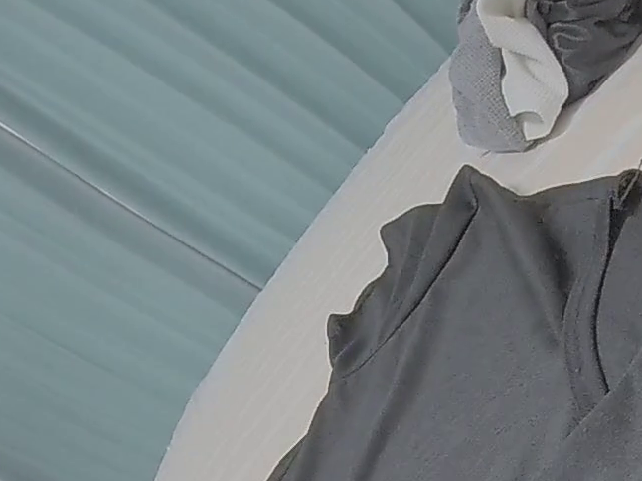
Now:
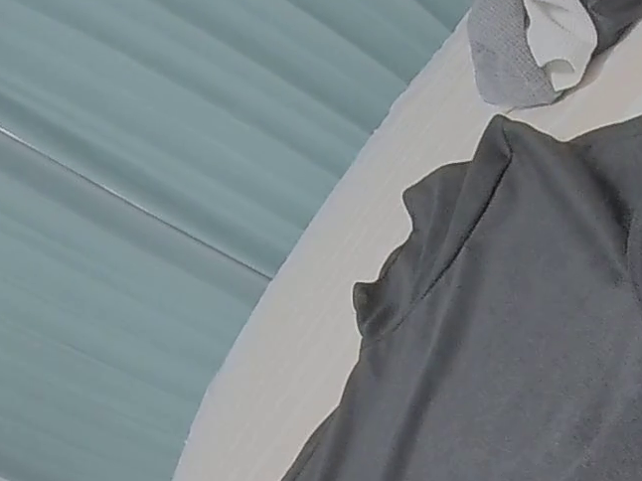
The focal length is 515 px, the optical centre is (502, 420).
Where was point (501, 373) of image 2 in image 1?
[447, 422]
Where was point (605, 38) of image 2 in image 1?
[577, 90]
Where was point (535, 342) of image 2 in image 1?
[478, 396]
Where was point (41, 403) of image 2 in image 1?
[26, 400]
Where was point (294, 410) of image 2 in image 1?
[269, 431]
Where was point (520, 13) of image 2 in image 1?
[496, 62]
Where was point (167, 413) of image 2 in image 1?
[151, 416]
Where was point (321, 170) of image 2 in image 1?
[315, 184]
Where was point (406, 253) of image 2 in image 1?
[380, 289]
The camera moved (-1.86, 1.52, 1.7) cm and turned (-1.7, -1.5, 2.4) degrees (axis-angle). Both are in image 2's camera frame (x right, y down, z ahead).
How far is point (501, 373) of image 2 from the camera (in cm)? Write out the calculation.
In image 1: (447, 422)
Lens distortion: small
Corrected for the turn = (447, 422) rotated by (1.7, 1.5, -2.4) degrees = (460, 409)
Parallax in x = 460 - 501 = -41 px
Pixels from centre = 460 - 502 = -42 px
Depth = (focal length × move right - pixels from centre × move ahead) / parallax = (515 × (-1.86) - (-42) × 1.7) / (-41) = (-957.9 - (-71.4)) / (-41) = -886.5 / (-41) = 21.6 cm
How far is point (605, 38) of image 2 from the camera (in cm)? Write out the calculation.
In image 1: (577, 90)
Lens distortion: too large to triangulate
Depth by eye ≈ 28.9 cm
